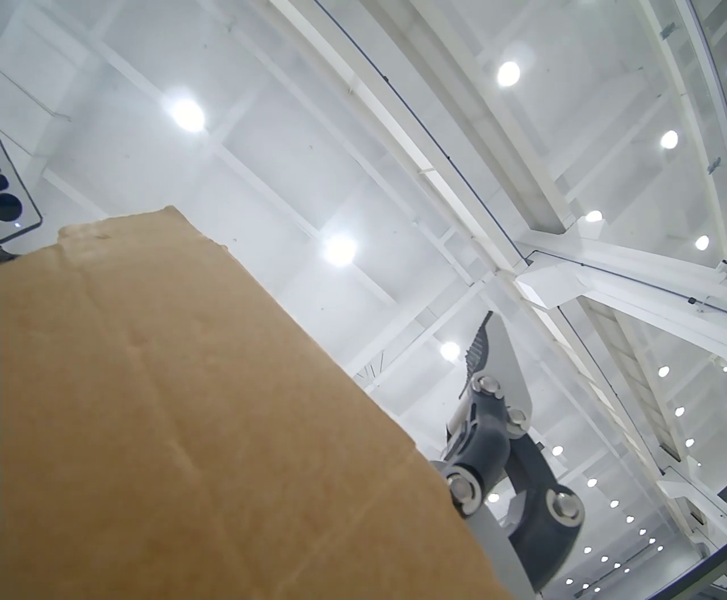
Between point (365, 310) and point (318, 114), the more distant from the lens is point (365, 310).
The camera depth at point (274, 130) is 5.6 m.
Going straight from point (392, 287) to point (151, 91) covers 6.6 m.
Looking through the camera, point (392, 287) is about 6.7 m away.
